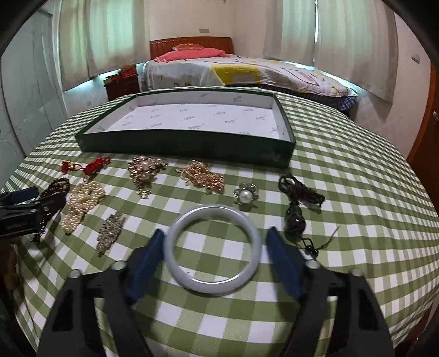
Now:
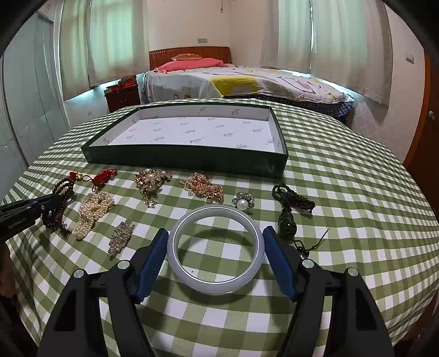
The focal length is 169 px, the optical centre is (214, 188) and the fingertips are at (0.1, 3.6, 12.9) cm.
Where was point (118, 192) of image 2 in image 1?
[110, 181]
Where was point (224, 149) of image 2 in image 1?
[226, 135]
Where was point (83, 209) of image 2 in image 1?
[72, 201]
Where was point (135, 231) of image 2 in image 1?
[126, 225]
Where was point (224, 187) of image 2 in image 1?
[225, 177]
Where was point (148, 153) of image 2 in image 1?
[144, 140]
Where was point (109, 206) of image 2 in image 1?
[100, 197]
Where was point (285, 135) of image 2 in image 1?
[290, 124]
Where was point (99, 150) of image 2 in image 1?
[93, 138]
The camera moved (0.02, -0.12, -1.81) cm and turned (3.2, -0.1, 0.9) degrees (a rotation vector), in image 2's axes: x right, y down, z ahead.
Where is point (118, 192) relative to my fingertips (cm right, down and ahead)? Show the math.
In image 1: (110, 181)
Lens distortion: too large to triangulate
Depth by eye ≈ 18.8 cm
Right of the camera ≈ -12.2 cm
Down from the camera ≈ 0.4 cm
From the fingertips = (right, down, depth) − fingertips = (-12.2, 0.4, 18.8) − (0.1, 3.6, 12.9) = (-12.3, -3.2, 5.9) cm
Would closing now pinch that exact spot? no
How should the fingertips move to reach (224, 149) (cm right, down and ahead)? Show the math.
In image 1: (226, 135)
Lens distortion: small
With the camera's turn undone = (226, 135) rotated by (-3.2, 0.1, -0.9) degrees = (225, 145)
Disparity in y = 145 − 149 = -4 px, too small to triangulate
Depth by eye ≈ 18.2 cm
Right of the camera = (x − centre x) × depth / focal length = (224 − 214) × 18.2 / 169 = 1.1 cm
Down from the camera = (y − centre y) × depth / focal length = (149 − 188) × 18.2 / 169 = -4.2 cm
From the fingertips = (right, down, depth) − fingertips = (1.1, -4.2, 18.2) − (0.1, 3.6, 12.9) = (1.0, -7.8, 5.3) cm
Would closing now pinch that exact spot? no
